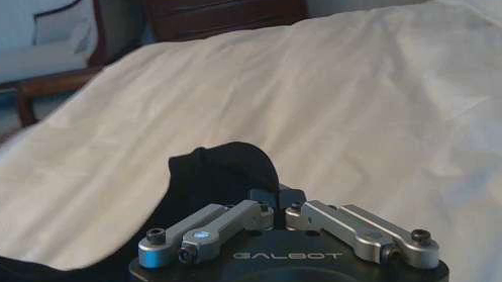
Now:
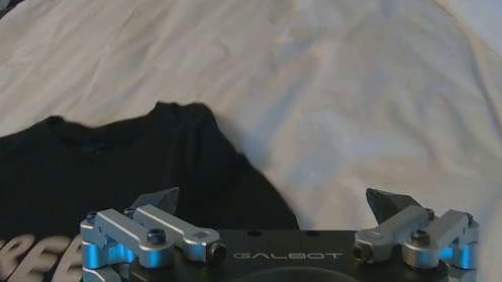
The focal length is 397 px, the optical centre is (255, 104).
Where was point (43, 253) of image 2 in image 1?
out of view
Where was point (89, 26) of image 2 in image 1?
[182, 109]
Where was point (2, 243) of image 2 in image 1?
out of view
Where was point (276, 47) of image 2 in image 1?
[436, 177]
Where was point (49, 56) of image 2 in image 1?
[138, 143]
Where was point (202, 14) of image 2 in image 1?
[316, 108]
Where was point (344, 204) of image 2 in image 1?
out of view
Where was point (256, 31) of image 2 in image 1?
[396, 146]
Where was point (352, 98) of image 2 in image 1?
out of view
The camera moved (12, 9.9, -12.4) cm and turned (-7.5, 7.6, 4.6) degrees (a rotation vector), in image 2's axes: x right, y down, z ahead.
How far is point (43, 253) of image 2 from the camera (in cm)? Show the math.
Same point in image 1: out of view, so can't triangulate
Depth ≈ 37.6 cm
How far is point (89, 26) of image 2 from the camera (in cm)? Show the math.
Same point in image 1: (182, 109)
Lens distortion: small
Without the rotation = (182, 109) rotated by (7.5, -7.6, -4.6) degrees = (124, 64)
Shift in y = 64 - 26 = 38 px
Pixels from centre = 64 - 104 = -40 px
Depth = (focal length × move down - pixels from centre × move ahead) / shift = (397 × 9.9 - (-40) × (-12.4)) / 38 = (3930.3 - 496) / 38 = 3434.3 / 38 = 90.4 cm
